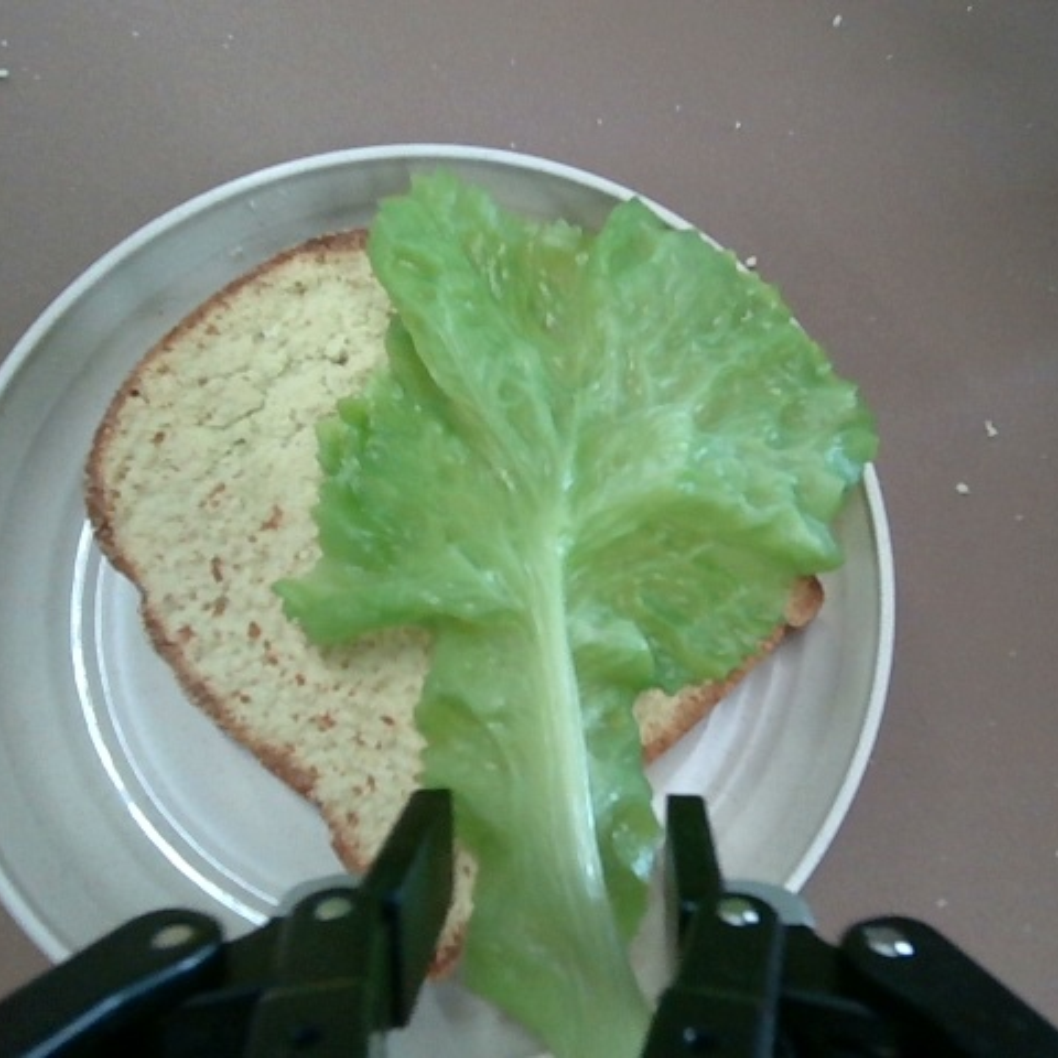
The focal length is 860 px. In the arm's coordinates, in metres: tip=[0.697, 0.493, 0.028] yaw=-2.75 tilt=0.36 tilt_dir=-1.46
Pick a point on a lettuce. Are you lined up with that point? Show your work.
Lettuce: pixel (596, 463)
Spot straight below the gripper: (562, 843)
Error right in the picture: about 0.005 m
Error up in the picture: about 0.070 m
Picture right, in the arm's axes = (cos(yaw), sin(yaw)) = (cos(-2.75), sin(-2.75)) = (-0.924, -0.382)
Picture up, in the arm's axes = (-sin(yaw), cos(yaw)) = (0.382, -0.924)
Move = error right * picture right + error up * picture up = 0.005 * (-0.924, -0.382) + 0.070 * (0.382, -0.924) = (0.022, -0.067) m
Goal = tip + move = (0.697, 0.493) + (0.022, -0.067) = (0.719, 0.426) m
Length of the move = sqrt(0.022^2 + (-0.067)^2) = 0.071 m
Lined up (within 0.02 m)? 0.071 >= 0.02, so no
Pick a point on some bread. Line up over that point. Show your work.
Bread: pixel (203, 468)
Spot straight below the gripper: (562, 843)
Error right in the picture: about -0.075 m
Error up in the picture: about 0.075 m
Picture right, in the arm's axes = (cos(yaw), sin(yaw)) = (cos(-2.75), sin(-2.75)) = (-0.924, -0.382)
Picture up, in the arm's axes = (-sin(yaw), cos(yaw)) = (0.382, -0.924)
Move = error right * picture right + error up * picture up = -0.075 * (-0.924, -0.382) + 0.075 * (0.382, -0.924) = (0.098, -0.041) m
Goal = tip + move = (0.697, 0.493) + (0.098, -0.041) = (0.795, 0.452) m
Length of the move = sqrt(0.098^2 + (-0.041)^2) = 0.106 m
Lined up before moving (within 0.02 m)? 0.106 >= 0.02, so no
